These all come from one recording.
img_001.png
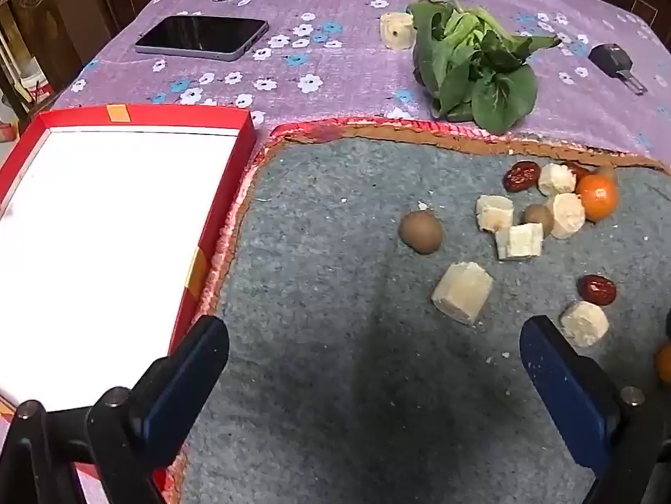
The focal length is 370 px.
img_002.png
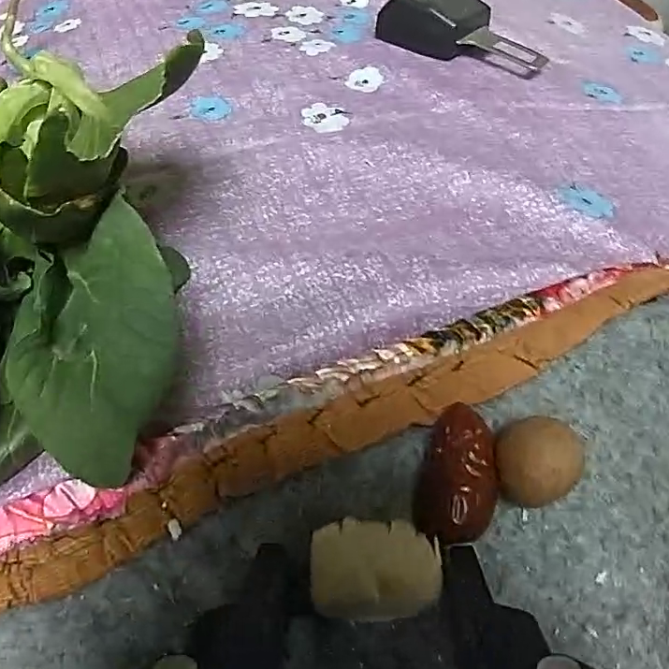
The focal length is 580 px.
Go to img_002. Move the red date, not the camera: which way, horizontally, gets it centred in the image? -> left
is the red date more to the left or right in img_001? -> right
